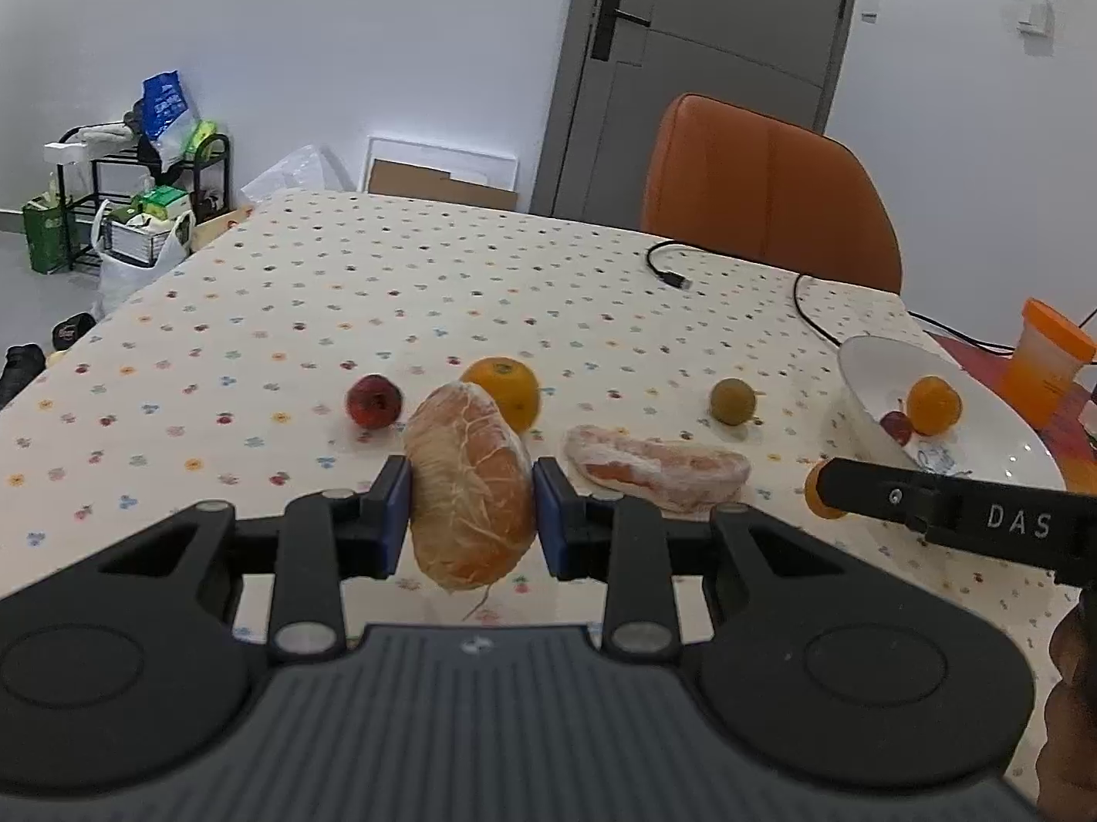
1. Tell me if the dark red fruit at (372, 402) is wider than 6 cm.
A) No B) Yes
A
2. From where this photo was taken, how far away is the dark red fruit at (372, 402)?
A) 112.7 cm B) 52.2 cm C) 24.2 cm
C
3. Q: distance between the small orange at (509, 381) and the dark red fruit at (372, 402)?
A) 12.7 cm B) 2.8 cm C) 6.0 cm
C
